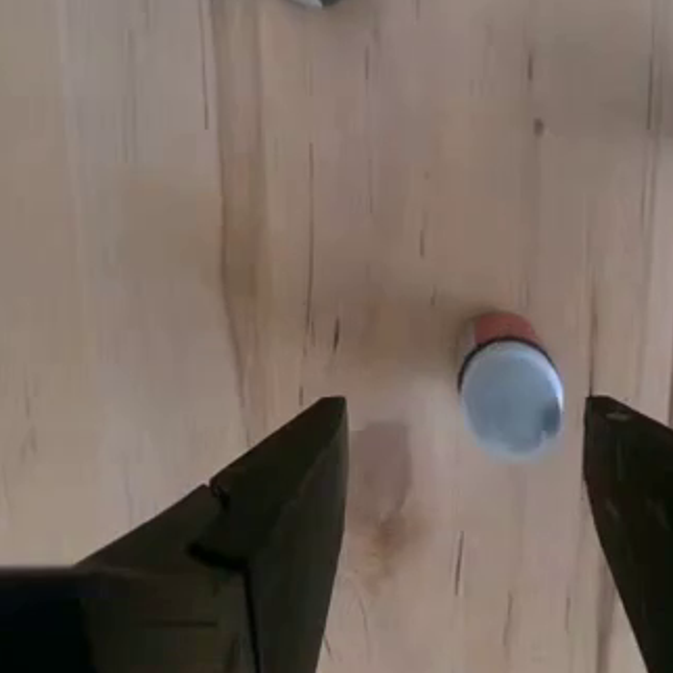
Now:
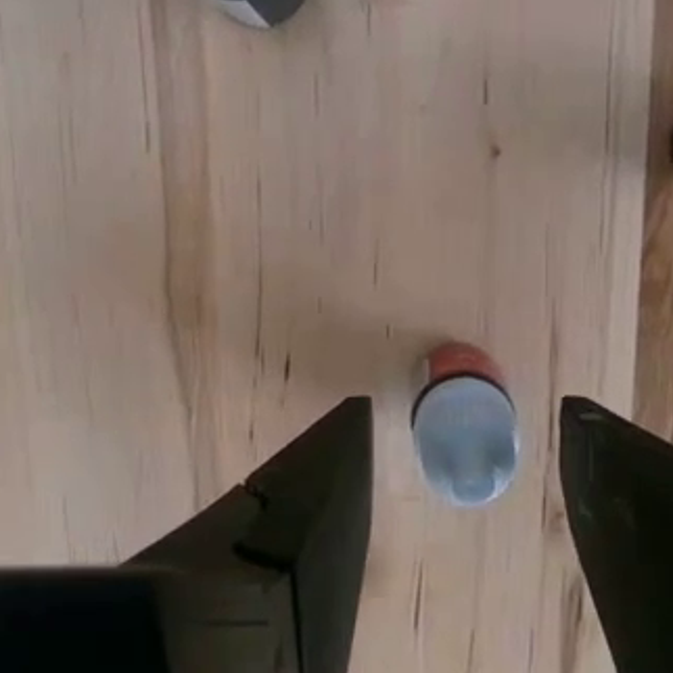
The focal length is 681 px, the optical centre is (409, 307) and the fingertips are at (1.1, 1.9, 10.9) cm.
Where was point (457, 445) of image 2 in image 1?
[502, 405]
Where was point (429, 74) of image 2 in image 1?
[475, 50]
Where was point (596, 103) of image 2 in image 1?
[639, 80]
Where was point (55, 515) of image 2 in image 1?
[115, 473]
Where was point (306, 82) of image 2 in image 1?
[357, 60]
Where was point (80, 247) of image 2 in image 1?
[141, 220]
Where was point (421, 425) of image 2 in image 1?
[467, 386]
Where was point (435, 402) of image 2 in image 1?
[481, 365]
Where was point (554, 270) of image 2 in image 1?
[596, 242]
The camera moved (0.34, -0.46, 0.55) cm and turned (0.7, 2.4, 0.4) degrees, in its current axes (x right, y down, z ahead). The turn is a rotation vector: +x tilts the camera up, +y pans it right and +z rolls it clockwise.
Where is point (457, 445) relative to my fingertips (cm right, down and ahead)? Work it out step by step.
Match in image 1: (502, 405)
Lens distortion: small
Without the rotation = (502, 405) rotated by (-0.7, -2.4, -0.4) degrees = (474, 412)
Disparity in y = 412 - 445 = -33 px
Pixels from centre = 412 - 307 = 105 px
Depth = (focal length * move down - pixels from centre * move ahead) / disparity = (681 * (-0.46) - 105 * 0.55) / (-33) = (-313.26 - 57.75) / (-33) = -371.01 / (-33) = 11.2 cm
Right of the camera = (x - centre x) * depth / focal length = (457 - 409) * 11.2 / 681 = 0.8 cm
Down from the camera = (y - centre y) * depth / focal length = (445 - 307) * 11.2 / 681 = 2.3 cm
Offset = (right, down, depth) - fingertips = (0.8, 2.3, 11.2) - (1.1, 1.9, 10.9) = (-0.3, 0.4, 0.3) cm
Is that point where the fingertips would close? yes
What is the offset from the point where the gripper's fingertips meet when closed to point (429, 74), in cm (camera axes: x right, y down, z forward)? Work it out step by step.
Match in image 1: (475, 50)
Lens distortion: small
Without the rotation = (475, 50) rotated by (-0.7, -2.4, -0.4) degrees = (444, 60)
Disparity in x = 444 - 429 = 15 px
Pixels from centre = 444 - 409 = 35 px
Depth = (focal length * move right - pixels from centre * move ahead) / disparity = (681 * 0.34 - 35 * 0.55) / 15 = (231.54 - 19.25) / 15 = 212.29 / 15 = 14.2 cm
Right of the camera = (x - centre x) * depth / focal length = (429 - 409) * 14.2 / 681 = 0.4 cm
Down from the camera = (y - centre y) * depth / focal length = (74 - 307) * 14.2 / 681 = -4.9 cm
Offset = (right, down, depth) - fingertips = (0.4, -4.9, 14.2) - (1.1, 1.9, 10.9) = (-0.7, -6.8, 3.3) cm
Is that point where the fingertips would close? no
